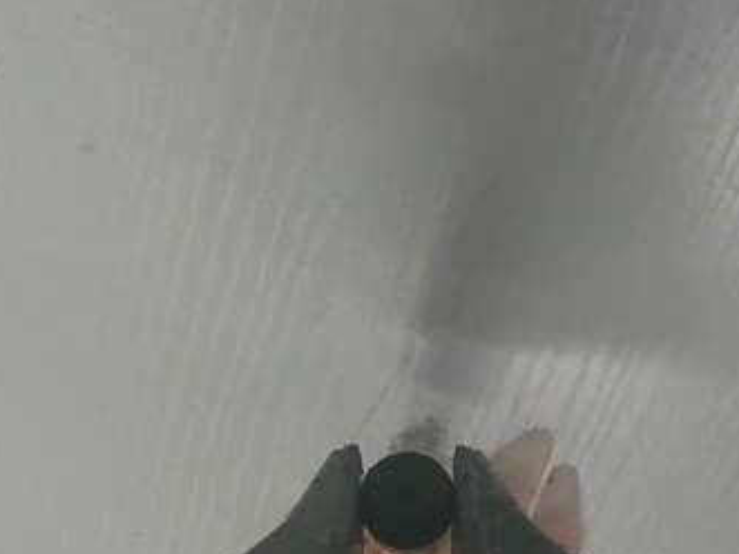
**Question:** depth of pixel (306, 396)
Round it.
**Answer:** 0.19 m

**Question:** How far away from the viewer does pixel (50, 526) sit? Round it.
**Answer:** 0.22 m

**Question:** Depth reading at pixel (525, 345)? Round it.
**Answer:** 0.17 m

